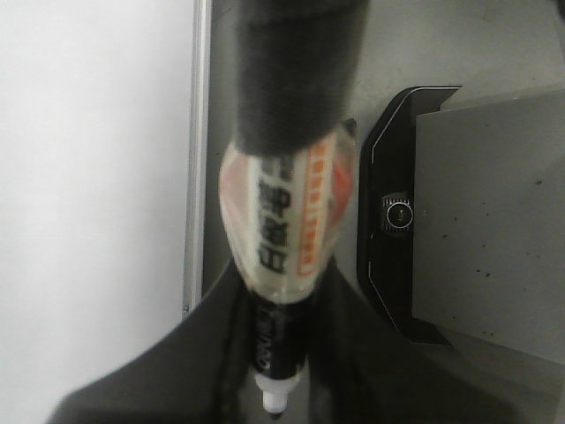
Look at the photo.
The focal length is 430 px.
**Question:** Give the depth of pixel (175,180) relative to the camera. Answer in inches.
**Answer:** About 13.5 in

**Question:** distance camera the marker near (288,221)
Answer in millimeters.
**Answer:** About 81 mm

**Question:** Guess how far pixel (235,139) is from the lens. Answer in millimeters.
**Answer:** About 79 mm

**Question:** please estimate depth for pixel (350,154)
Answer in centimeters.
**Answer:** About 10.0 cm

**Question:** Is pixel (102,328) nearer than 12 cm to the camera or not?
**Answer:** No

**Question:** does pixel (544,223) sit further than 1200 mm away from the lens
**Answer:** No

